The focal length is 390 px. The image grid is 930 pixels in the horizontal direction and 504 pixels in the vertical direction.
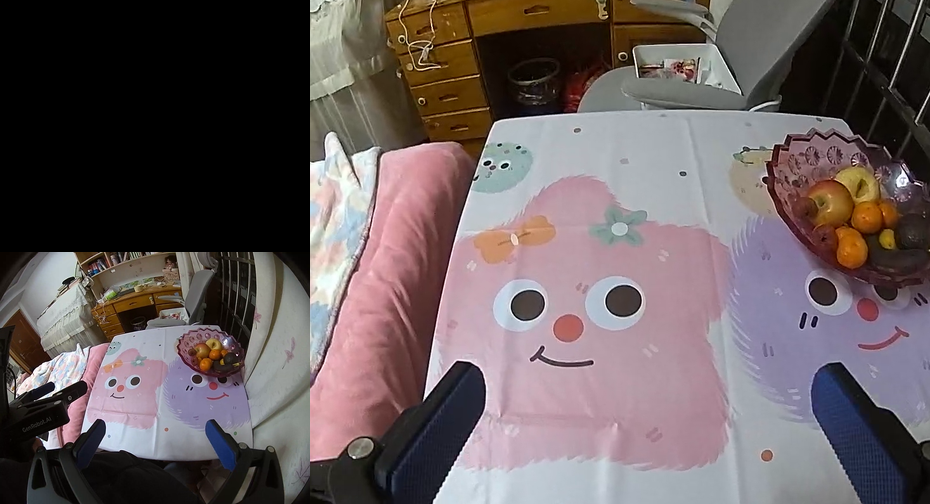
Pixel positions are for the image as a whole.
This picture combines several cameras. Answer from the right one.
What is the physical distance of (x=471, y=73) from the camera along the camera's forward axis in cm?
129.4

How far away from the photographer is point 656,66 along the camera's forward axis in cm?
102.6

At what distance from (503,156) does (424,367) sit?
1.372 feet

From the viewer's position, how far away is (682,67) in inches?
40.11

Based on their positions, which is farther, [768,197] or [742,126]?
[742,126]

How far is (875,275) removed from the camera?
377 millimetres

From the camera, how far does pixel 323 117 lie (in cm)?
123.0

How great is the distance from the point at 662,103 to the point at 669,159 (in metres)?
0.148

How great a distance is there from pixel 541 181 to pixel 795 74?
34.52 inches

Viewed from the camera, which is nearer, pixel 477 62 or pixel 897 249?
pixel 897 249

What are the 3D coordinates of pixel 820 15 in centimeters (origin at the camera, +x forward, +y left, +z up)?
(53.3, -34.6, 42.2)

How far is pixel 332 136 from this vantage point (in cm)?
86.5

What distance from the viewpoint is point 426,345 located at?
2.217 feet

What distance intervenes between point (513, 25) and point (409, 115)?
0.657 m

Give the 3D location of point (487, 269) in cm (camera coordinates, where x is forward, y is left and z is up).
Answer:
(48.0, 17.0, -2.2)

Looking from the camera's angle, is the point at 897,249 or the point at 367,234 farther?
the point at 367,234

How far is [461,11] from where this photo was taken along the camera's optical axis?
1076mm

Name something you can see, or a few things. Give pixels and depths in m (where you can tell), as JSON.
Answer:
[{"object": "wooden desk", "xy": [519, 16], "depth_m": 1.124}, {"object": "grey chair", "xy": [760, 16], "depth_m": 0.739}, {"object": "avocado", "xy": [913, 232], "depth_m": 0.384}, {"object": "yellow apple", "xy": [859, 182], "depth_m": 0.459}, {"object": "cartoon cloth", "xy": [608, 270], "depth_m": 0.471}, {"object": "purple glass bowl", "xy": [786, 173]}]
